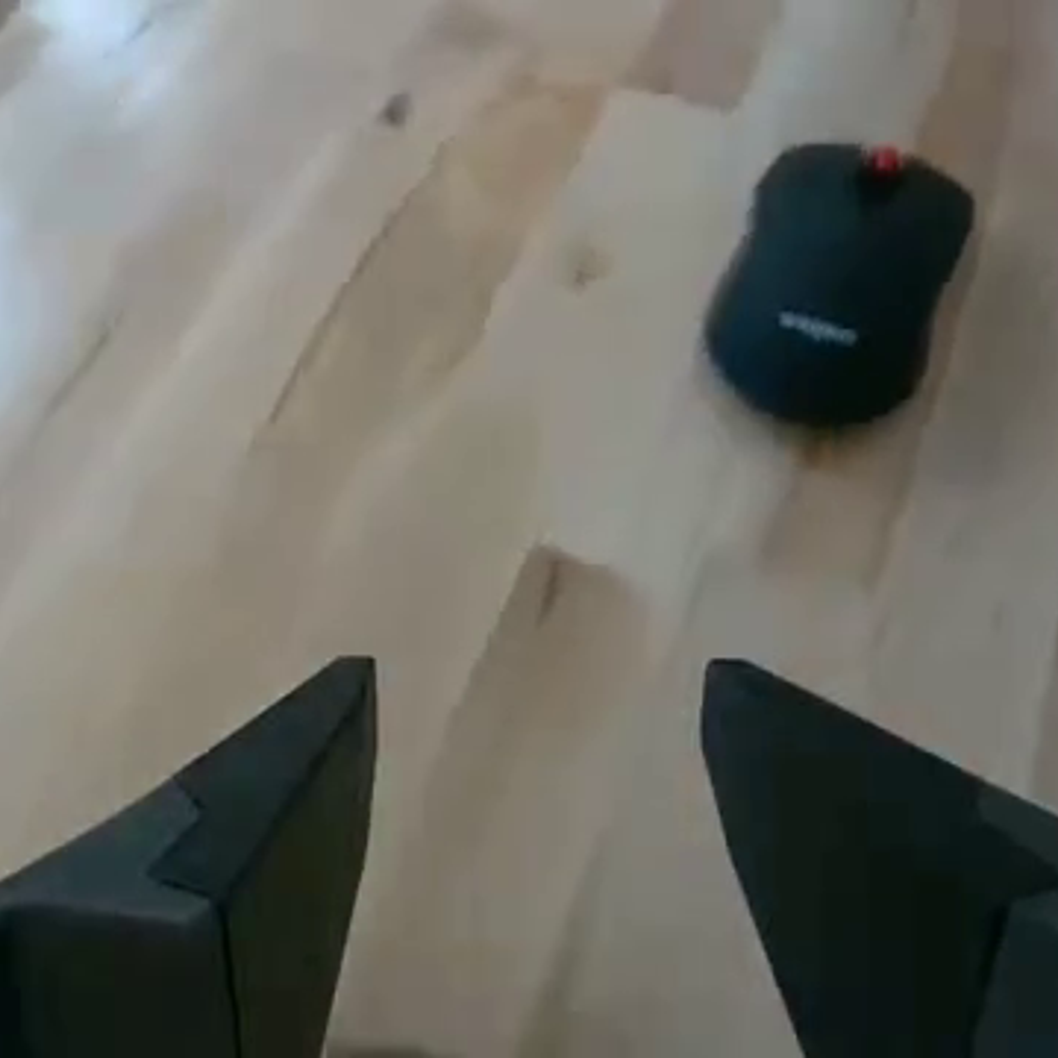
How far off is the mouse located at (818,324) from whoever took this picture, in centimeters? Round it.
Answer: In camera coordinates, the mouse located at (818,324) has a depth of 25 cm.
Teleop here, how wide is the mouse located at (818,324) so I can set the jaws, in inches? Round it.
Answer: A grasp on the mouse located at (818,324) requires a jaw opening of about 2 in.
